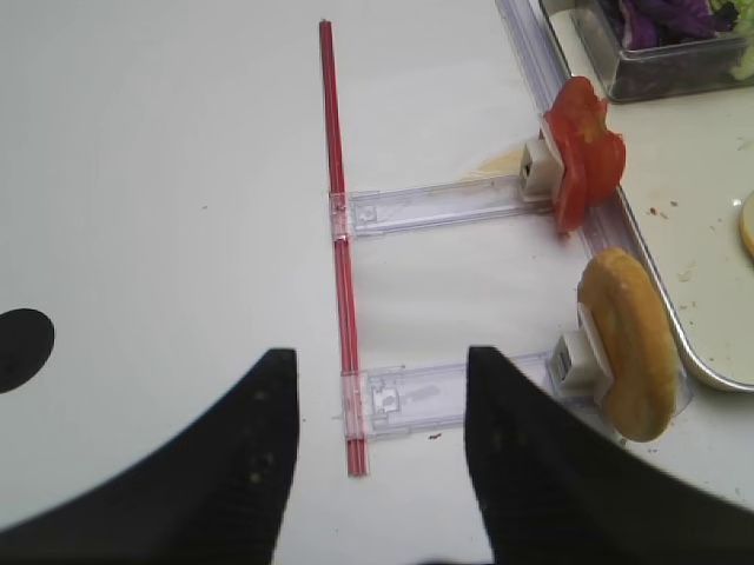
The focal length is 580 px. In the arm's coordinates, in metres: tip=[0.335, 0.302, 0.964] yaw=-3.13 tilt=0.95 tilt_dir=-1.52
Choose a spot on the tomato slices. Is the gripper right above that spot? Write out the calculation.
Tomato slices: pixel (584, 161)
Where the gripper would land: (401, 534)
Gap right in the picture ~ 0.120 m
Gap up in the picture ~ 0.202 m
Picture right, in the arm's axes = (cos(yaw), sin(yaw)) = (cos(-3.13), sin(-3.13)) = (-1.000, -0.012)
Picture up, in the arm's axes = (-sin(yaw), cos(yaw)) = (0.012, -1.000)
Move = gap right * picture right + gap up * picture up = 0.120 * (-1.000, -0.012) + 0.202 * (0.012, -1.000) = (-0.118, -0.203) m
Target = tip + move = (0.335, 0.302) + (-0.118, -0.203) = (0.217, 0.099) m
Distance to move = sqrt((-0.118)**2 + (-0.203)**2) = 0.235 m
Lined up (within 0.02 m)? 0.235 >= 0.02, so no
